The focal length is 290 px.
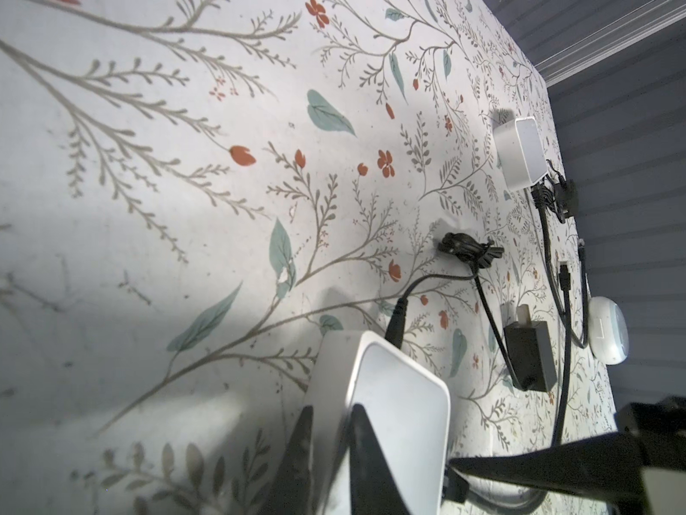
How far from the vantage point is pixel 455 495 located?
148 millimetres

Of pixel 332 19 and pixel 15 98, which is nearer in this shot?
pixel 15 98

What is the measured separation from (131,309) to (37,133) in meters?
0.047

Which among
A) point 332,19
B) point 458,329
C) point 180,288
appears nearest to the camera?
point 180,288

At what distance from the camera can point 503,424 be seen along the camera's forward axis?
231 millimetres

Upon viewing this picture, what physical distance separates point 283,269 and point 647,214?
0.732 metres

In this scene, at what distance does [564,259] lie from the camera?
47.6cm

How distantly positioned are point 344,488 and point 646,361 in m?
0.755

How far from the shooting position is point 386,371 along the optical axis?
0.371ft

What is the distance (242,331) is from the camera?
0.099 metres

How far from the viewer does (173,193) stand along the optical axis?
9.0 cm

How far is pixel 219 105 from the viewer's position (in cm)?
10.5

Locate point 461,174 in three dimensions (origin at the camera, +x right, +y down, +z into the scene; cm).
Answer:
(9.9, -6.5, 24.7)

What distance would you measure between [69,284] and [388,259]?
131 millimetres

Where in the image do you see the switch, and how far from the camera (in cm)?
(400, 401), 11.6 cm

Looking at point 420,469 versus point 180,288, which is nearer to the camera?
point 180,288

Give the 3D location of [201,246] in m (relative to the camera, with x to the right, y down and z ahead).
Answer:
(-0.047, -0.003, 0.093)

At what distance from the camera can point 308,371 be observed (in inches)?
4.51
